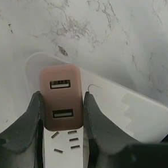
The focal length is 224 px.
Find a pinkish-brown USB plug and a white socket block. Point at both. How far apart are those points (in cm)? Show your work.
Pinkish-brown USB plug: at (61, 99), depth ≈ 13.3 cm
White socket block: at (129, 107), depth ≈ 19.0 cm
Difference across the image ≈ 5.7 cm
Depth difference = 19.0 − 13.3 = 5.7 cm
Distance = √(difference across the image² + depth difference²) = √(5.7² + 5.7²) = 8.1 cm
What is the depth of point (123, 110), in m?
0.191
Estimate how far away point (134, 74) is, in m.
0.265
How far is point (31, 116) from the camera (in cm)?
10.2
